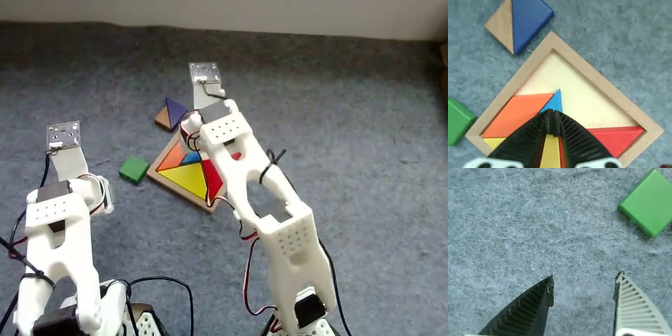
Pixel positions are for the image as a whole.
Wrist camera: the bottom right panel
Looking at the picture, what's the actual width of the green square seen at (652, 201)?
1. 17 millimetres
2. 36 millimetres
2

